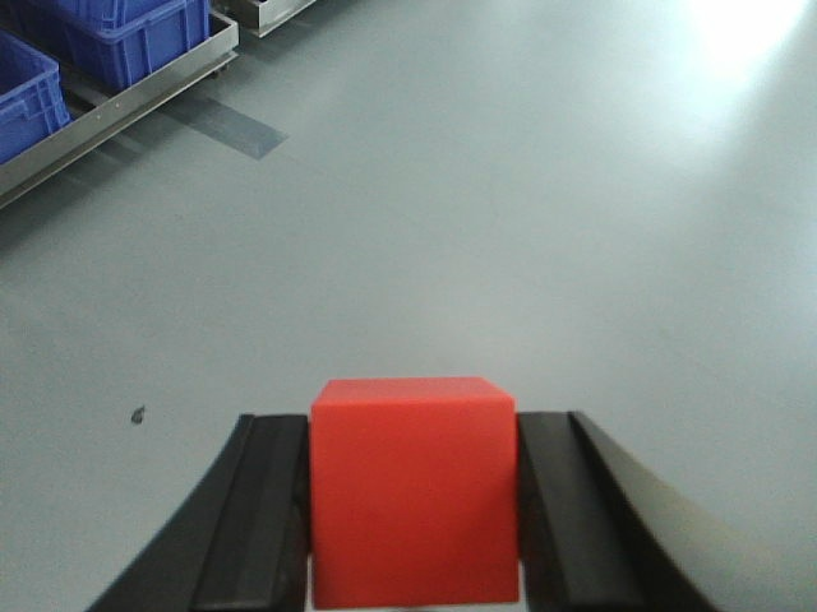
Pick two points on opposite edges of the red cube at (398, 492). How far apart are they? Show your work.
Real size ≈ 3.4 cm
Endpoints: (312, 494), (515, 491)
Apparent size = √((515 − 312)² + (494 − 491)²) = 203 px
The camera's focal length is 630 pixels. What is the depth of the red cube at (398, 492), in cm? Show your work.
Distance from the camera = focal length × real size ÷ apparent size = 630 × 3.4 ÷ 203 = 10.6 cm
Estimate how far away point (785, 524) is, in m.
1.118
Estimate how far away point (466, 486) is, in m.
0.107
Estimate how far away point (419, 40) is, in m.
2.110
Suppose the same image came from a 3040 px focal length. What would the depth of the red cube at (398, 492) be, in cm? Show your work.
Distance from the camera = focal length × real size ÷ apparent size = 3040 × 3.4 ÷ 203 = 50.9 cm
